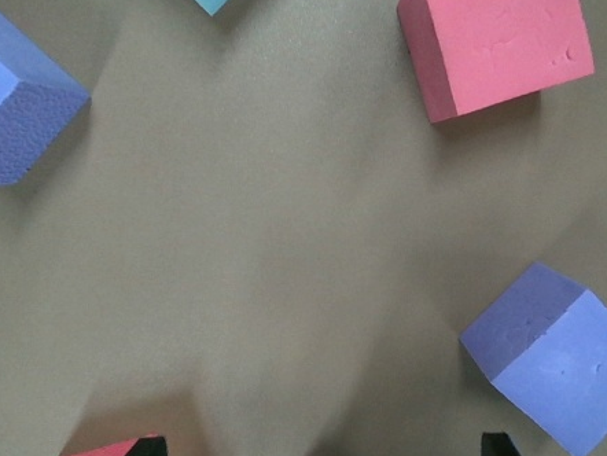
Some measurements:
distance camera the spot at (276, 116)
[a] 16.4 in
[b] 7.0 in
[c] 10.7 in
c
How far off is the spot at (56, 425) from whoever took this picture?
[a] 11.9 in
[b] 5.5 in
a
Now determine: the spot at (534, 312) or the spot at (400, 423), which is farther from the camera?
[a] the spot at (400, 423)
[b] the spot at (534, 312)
a
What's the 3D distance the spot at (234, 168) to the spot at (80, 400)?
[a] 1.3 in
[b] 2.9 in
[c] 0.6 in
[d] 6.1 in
d
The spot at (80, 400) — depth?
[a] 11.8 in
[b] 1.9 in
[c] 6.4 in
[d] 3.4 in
a
